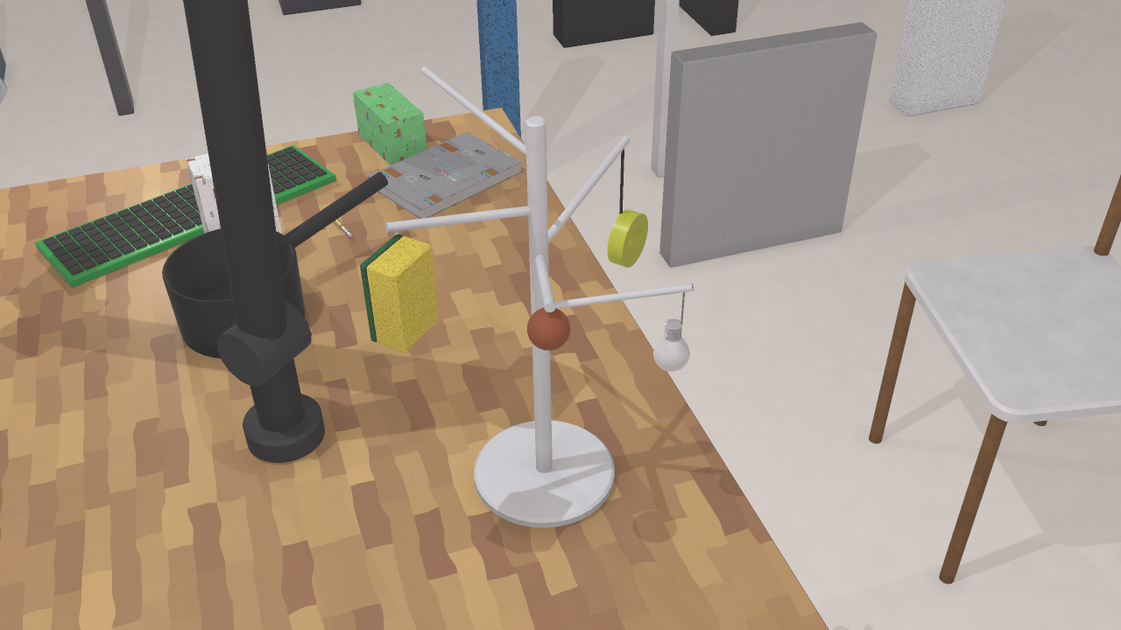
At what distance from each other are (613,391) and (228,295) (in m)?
0.563

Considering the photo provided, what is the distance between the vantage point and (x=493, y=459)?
1.253 meters

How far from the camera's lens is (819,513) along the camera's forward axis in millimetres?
2228

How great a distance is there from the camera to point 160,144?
3.445 meters

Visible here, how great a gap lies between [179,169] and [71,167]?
1781 mm

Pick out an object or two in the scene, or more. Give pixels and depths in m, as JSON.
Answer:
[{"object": "keyboard", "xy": [162, 222], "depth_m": 1.642}, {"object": "bulb", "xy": [672, 347], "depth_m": 1.083}]

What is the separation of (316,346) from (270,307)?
0.945ft

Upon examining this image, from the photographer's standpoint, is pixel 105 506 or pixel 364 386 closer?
pixel 105 506

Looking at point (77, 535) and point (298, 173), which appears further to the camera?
point (298, 173)

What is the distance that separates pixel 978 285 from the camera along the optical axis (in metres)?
2.064

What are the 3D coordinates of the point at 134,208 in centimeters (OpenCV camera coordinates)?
(-65.1, -16.3, 167.3)

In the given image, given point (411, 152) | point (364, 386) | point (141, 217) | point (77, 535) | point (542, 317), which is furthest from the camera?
point (411, 152)

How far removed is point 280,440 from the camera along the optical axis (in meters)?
1.251

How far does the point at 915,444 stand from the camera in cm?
237.9

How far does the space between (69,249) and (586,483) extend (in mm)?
872

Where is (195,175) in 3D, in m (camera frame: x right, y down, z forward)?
(-0.482, -0.184, 1.445)

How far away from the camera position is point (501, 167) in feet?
5.760

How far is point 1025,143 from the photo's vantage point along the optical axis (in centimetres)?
340.9
